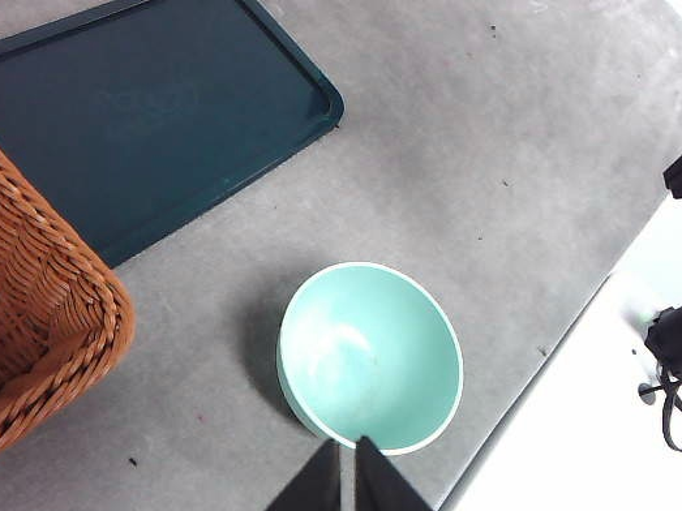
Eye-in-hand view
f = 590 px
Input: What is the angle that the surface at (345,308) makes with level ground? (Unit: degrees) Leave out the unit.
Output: 54
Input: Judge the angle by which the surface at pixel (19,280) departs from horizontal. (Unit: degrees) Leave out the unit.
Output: 69
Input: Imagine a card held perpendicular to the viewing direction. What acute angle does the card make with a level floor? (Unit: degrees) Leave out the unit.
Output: 37
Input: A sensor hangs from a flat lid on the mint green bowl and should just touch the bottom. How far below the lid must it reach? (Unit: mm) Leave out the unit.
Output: 50
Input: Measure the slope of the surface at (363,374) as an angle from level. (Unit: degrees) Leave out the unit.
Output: 11
